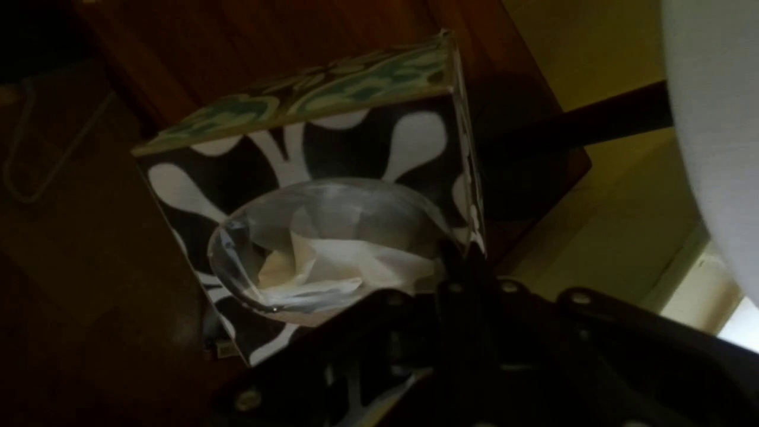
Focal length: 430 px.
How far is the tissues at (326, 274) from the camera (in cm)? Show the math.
Real size ≈ 5.9 cm
Opposite edges: (261, 267), (413, 285)
Apparent size = √((413 − 261)² + (285 − 267)²) = 153 px
Depth = focal length × real size / apparent size = 430 × 5.9 / 153 = 16.6 cm
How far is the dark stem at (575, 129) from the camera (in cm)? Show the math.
Real size ≈ 3.3 cm
Opposite edges: (571, 110), (580, 147)
Apparent size = √((580 − 571)² + (147 − 110)²) = 38 px
Depth = focal length × real size / apparent size = 430 × 3.3 / 38 = 37.3 cm
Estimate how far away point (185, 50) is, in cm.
36.0
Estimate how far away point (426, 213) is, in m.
0.154
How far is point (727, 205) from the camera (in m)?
0.154
